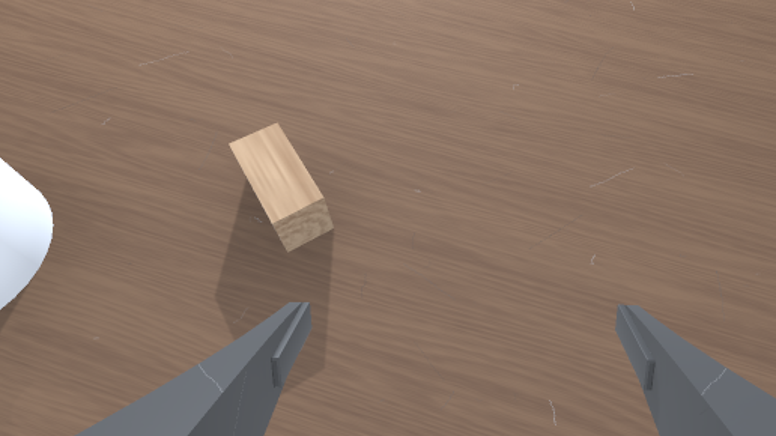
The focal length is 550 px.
Quick one: lateral offset from the jaws to the block at (283,187)?
Left: 8.0 centimeters.
What direction, left or right, puts the gripper in line with pixel (358,271)?
Left.
If I want the fingers aimed exactly at pixel (44,84), how do I shift them without going forward?
Left: 23.3 centimeters, up: 4.3 centimeters.
Estimate how much forward motion is left before the fingertips draw even with the block at (283,187).
Roughly 9.9 centimeters.
How far ahead of the fingertips is pixel (44,84), measured along the gripper's pointing direction?
Roughly 17.3 centimeters.
